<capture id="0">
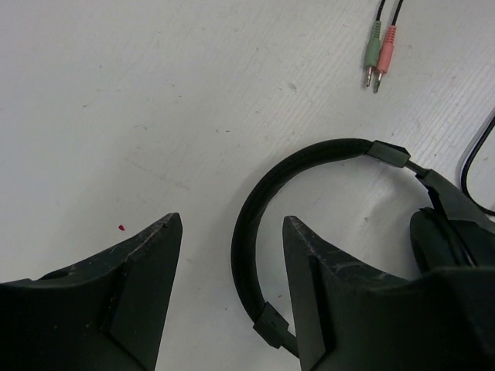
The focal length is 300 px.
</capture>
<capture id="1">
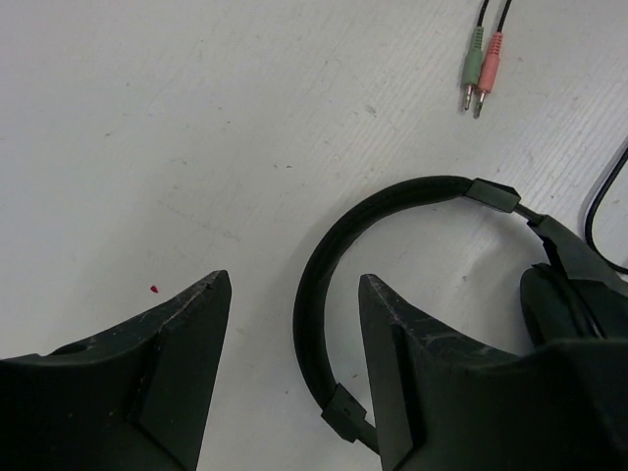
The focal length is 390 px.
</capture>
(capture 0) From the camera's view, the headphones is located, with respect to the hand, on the right.
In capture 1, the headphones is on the right.
